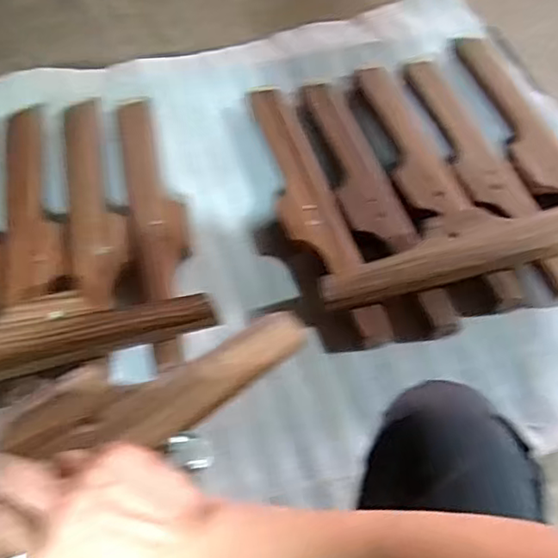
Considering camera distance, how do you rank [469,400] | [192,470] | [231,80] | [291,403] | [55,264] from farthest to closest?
[231,80] → [55,264] → [291,403] → [469,400] → [192,470]

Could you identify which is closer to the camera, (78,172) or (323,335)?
(323,335)

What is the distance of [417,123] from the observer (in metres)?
1.069

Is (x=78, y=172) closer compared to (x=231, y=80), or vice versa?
(x=78, y=172)

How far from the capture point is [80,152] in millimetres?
1044

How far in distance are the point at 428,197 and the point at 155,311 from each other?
1.496 feet

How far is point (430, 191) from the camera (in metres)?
0.949

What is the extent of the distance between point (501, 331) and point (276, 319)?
0.378 metres

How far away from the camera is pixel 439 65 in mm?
1173

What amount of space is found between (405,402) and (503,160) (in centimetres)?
67.0

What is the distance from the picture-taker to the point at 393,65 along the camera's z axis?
116.9cm

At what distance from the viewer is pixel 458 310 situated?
2.793ft

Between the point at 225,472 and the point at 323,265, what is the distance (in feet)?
1.086

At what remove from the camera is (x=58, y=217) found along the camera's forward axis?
0.929 metres

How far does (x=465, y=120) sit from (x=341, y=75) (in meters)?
0.259

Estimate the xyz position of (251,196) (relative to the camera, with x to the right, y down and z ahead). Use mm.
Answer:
(-45, -136, 988)

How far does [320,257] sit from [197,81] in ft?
1.704

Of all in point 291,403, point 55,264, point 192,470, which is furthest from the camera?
point 55,264

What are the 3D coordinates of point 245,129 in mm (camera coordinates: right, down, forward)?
(-61, -273, 1091)

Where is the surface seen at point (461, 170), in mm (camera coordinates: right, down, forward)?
(308, -182, 1005)

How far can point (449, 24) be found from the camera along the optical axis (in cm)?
128.1

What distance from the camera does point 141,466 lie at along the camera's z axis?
360 millimetres
